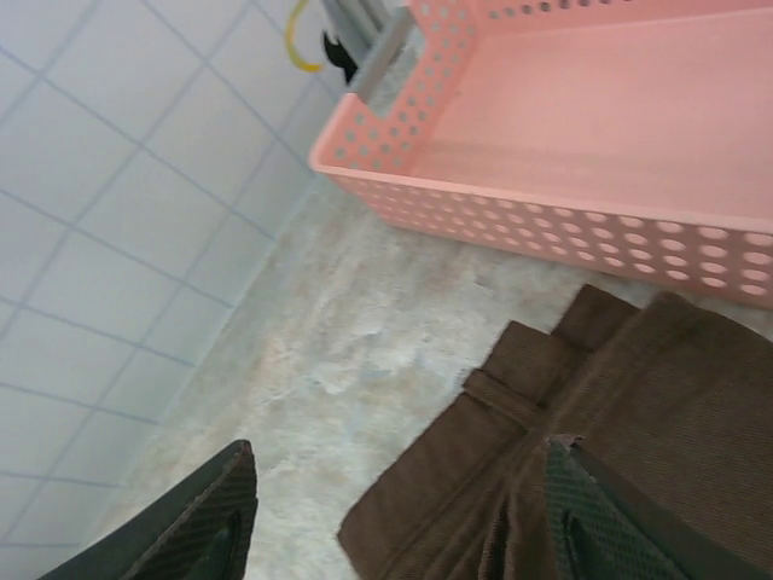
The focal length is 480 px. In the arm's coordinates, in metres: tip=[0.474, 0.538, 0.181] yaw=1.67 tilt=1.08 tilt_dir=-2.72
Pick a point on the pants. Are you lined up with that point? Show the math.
Pants: pixel (604, 423)
Where the gripper would land if lowered vertically: (584, 526)
Error right in the image ~ 0.021 m
Error up in the image ~ 0.040 m
Image right, in the arm's axes = (cos(yaw), sin(yaw)) = (cos(1.67), sin(1.67)) = (-0.099, 0.995)
Image up, in the arm's axes = (-sin(yaw), cos(yaw)) = (-0.995, -0.099)
Move = error right * image right + error up * image up = 0.021 * (-0.099, 0.995) + 0.040 * (-0.995, -0.099) = (-0.042, 0.017) m
Goal = tip + move = (0.474, 0.538) + (-0.042, 0.017) = (0.432, 0.555) m
Distance to move = sqrt((-0.042)**2 + 0.017**2) = 0.045 m
Lined up (within 0.02 m)? 0.045 >= 0.02, so no
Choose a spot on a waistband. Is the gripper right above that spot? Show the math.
Waistband: pixel (616, 357)
Where the gripper would land if lowered vertically: (584, 526)
Error right in the image ~ 0.034 m
Error up in the image ~ 0.067 m
Image right, in the arm's axes = (cos(yaw), sin(yaw)) = (cos(1.67), sin(1.67)) = (-0.099, 0.995)
Image up, in the arm's axes = (-sin(yaw), cos(yaw)) = (-0.995, -0.099)
Move = error right * image right + error up * image up = 0.034 * (-0.099, 0.995) + 0.067 * (-0.995, -0.099) = (-0.070, 0.027) m
Goal = tip + move = (0.474, 0.538) + (-0.070, 0.027) = (0.404, 0.565) m
Distance to move = sqrt((-0.070)**2 + 0.027**2) = 0.075 m
Lined up (within 0.02 m)? 0.075 >= 0.02, so no
